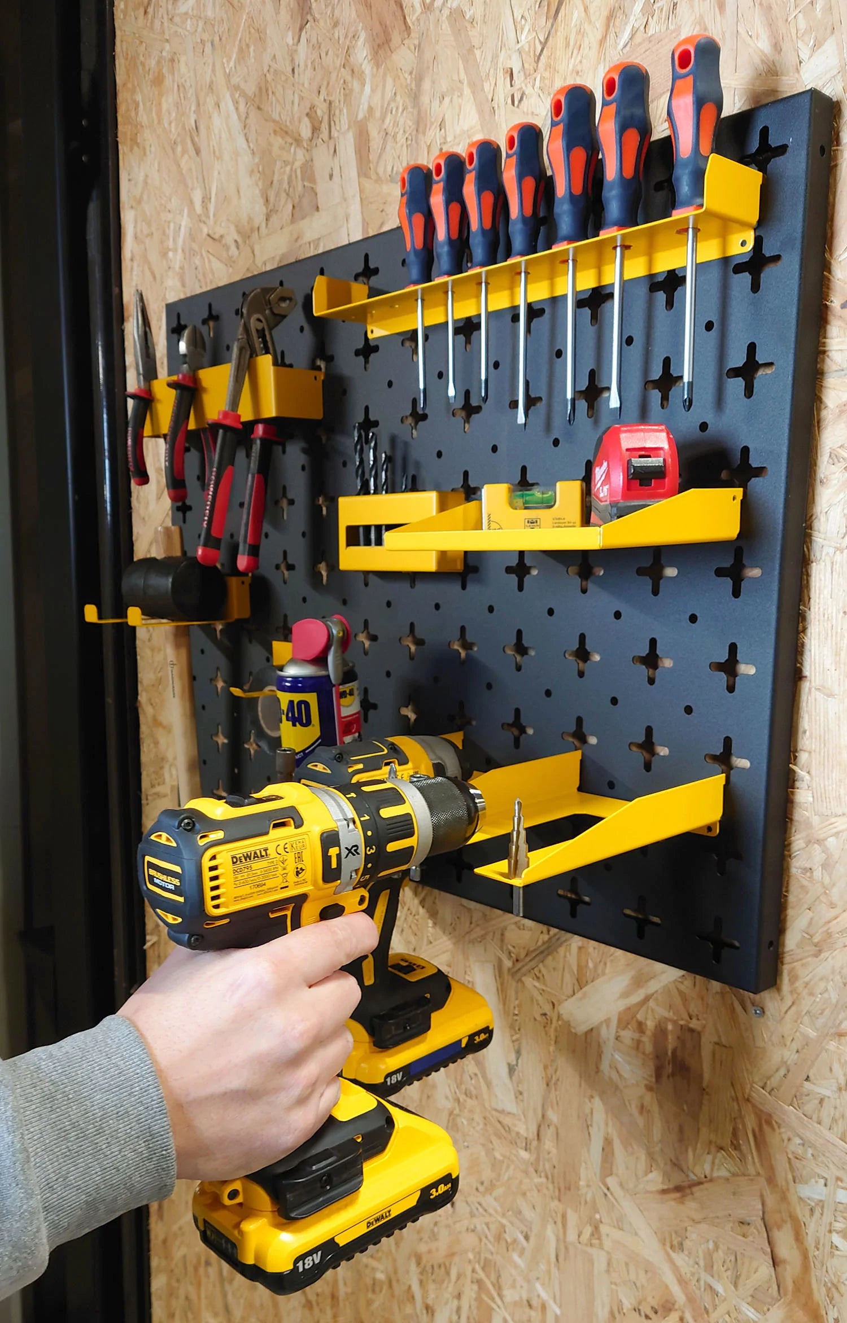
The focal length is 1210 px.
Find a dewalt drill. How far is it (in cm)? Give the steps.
Location: (262, 904)
Edge pixels: (298, 785), (322, 1273)
Span in pixels = √((322 − 298)² + (1273 − 785)²) = 489 px
Actual span ≈ 23.5 cm
Distance = focal length × actual span ÷ span in pixels = 1210 × 23.5 ÷ 489 = 58.1 cm
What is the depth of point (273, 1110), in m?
0.55
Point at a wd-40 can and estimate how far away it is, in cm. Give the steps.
Location: (318, 688)
Edge pixels: (298, 766), (324, 620)
Span in pixels = √((324 − 298)² + (766 − 620)²) = 148 px
Actual span ≈ 9.6 cm
Distance = focal length × actual span ÷ span in pixels = 1210 × 9.6 ÷ 148 = 78.5 cm
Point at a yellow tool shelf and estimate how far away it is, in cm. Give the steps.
Location: (551, 263)
Edge pixels: (317, 315), (757, 208)
Span in pixels = √((757 − 317)² + (315 − 208)²) = 453 px
Actual span ≈ 24.0 cm
Distance = focal length × actual span ÷ span in pixels = 1210 × 24.0 ÷ 453 = 64.1 cm
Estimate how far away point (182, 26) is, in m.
0.98
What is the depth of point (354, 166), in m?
0.84
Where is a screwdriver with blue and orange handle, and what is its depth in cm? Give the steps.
Location: (694, 158)
Edge pixels: (686, 409), (699, 33)
Span in pixels = √((699 − 686)² + (409 − 33)²) = 376 px
Actual span ≈ 17.9 cm
Distance = focal length × actual span ÷ span in pixels = 1210 × 17.9 ÷ 376 = 57.6 cm
